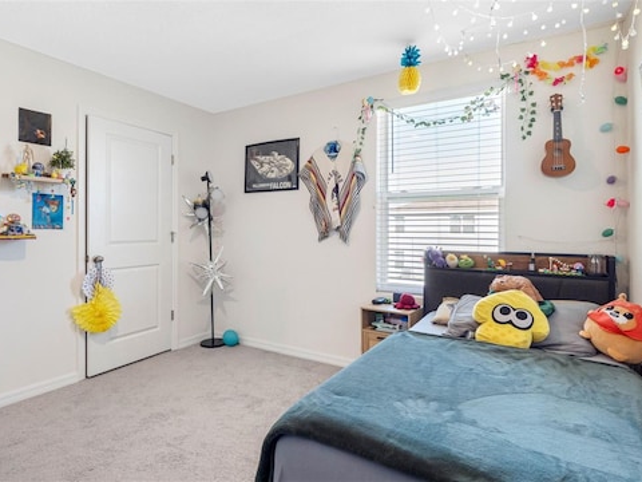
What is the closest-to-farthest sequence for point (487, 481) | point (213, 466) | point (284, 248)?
point (487, 481)
point (213, 466)
point (284, 248)

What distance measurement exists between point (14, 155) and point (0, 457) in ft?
6.25

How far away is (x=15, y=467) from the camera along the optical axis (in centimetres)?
183

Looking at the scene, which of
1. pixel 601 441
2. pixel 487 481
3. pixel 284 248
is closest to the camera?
pixel 487 481

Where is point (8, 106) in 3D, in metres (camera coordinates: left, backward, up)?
(2.16, -2.54, 0.93)

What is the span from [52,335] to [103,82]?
2083 mm

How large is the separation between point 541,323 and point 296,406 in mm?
1471

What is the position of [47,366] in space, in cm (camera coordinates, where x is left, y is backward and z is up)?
(204, -276, -93)

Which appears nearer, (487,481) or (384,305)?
(487,481)

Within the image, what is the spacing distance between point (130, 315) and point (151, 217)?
914mm

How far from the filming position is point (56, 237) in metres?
2.84

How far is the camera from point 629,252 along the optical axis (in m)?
2.53

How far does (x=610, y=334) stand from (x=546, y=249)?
34.4 inches

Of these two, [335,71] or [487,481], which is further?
[335,71]

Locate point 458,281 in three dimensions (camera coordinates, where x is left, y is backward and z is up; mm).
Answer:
(-966, -2907, -293)

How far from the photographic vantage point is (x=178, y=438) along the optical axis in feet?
7.13

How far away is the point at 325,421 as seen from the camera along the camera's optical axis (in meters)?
1.25

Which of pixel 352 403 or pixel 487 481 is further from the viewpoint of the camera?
pixel 352 403

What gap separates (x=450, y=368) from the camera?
1749 millimetres

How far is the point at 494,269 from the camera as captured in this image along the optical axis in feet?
9.30

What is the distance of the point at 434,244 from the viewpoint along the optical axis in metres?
3.19

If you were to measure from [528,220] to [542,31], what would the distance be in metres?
1.24

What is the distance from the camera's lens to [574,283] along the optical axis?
8.47 feet
